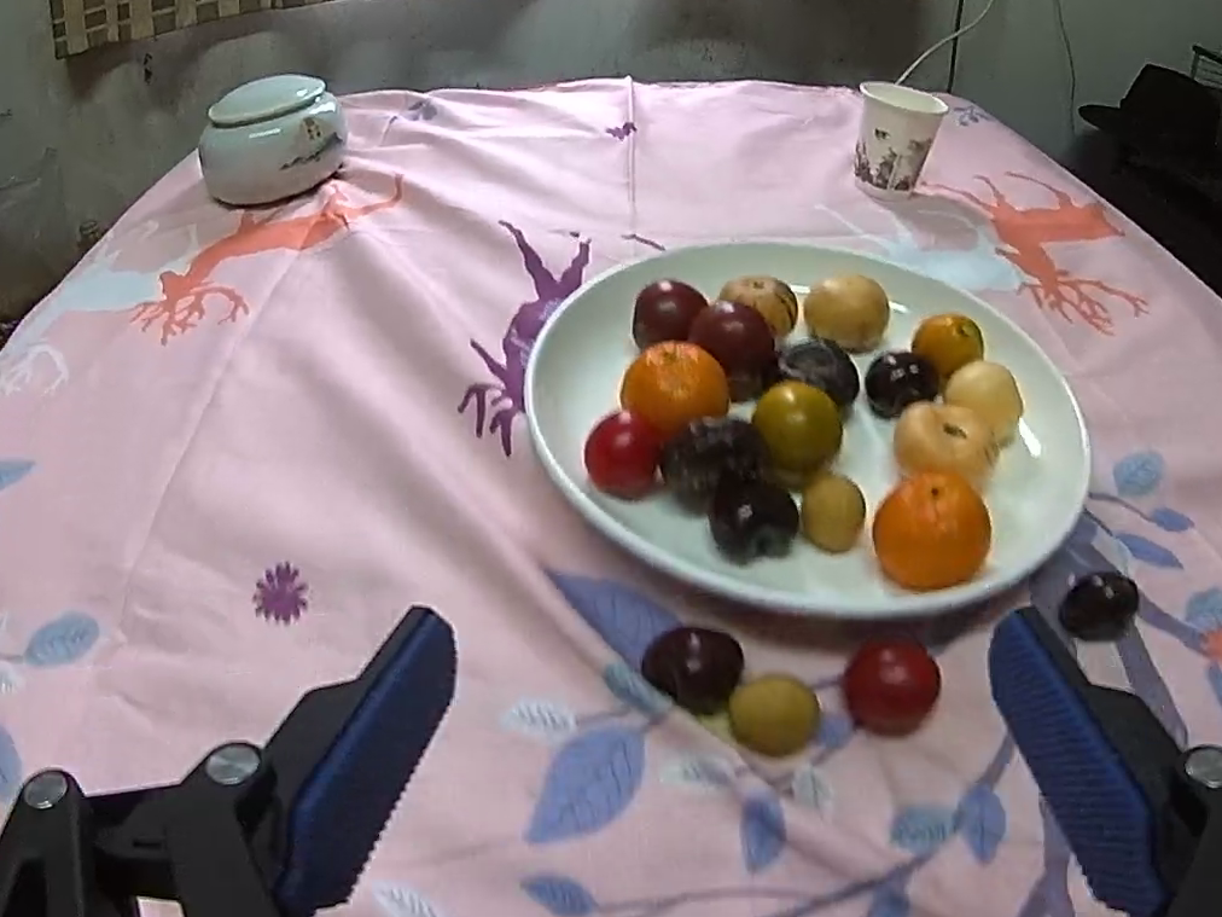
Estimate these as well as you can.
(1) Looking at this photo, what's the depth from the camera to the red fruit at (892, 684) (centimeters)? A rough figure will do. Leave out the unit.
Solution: 22
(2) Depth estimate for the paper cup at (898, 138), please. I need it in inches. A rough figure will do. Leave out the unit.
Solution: 21
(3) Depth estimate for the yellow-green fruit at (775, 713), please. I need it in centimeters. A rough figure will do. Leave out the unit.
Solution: 22
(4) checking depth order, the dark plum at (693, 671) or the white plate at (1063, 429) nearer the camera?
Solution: dark plum
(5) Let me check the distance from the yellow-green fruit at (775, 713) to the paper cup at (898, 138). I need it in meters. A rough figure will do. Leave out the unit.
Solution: 0.46
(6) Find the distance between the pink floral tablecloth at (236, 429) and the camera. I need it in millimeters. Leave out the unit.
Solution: 313
